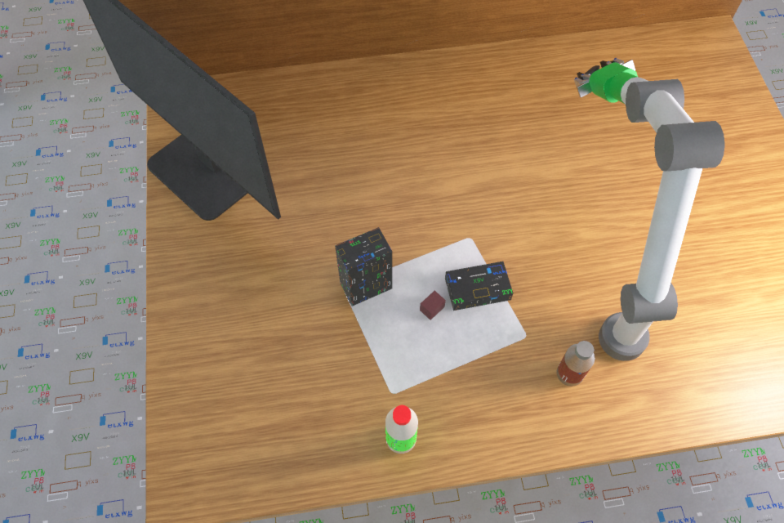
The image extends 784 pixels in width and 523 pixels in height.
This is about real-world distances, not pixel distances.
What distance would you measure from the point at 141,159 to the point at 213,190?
1.091m

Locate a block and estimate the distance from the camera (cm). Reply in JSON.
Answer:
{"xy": [432, 305], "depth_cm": 141.1}

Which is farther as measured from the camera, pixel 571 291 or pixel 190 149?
pixel 190 149

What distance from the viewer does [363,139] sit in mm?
1639

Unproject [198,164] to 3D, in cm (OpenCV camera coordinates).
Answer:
(-41.7, -20.8, 159.5)

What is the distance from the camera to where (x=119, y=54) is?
57.77 inches

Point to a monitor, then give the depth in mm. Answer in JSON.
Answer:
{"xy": [191, 115], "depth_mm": 1392}

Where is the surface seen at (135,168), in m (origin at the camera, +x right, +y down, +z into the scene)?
(-0.868, -0.313, 2.507)

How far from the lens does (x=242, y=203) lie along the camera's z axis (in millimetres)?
1559

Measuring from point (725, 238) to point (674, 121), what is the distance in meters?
0.529

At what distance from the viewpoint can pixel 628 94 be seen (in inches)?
49.26

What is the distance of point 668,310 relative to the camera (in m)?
1.236

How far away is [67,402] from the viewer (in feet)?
6.958

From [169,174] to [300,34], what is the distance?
1.405 ft

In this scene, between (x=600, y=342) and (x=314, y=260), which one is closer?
(x=600, y=342)

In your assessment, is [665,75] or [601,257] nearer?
[601,257]

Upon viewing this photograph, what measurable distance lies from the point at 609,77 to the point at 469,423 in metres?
0.673

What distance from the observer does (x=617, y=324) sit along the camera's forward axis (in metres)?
1.352

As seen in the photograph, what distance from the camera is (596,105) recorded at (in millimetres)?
1684
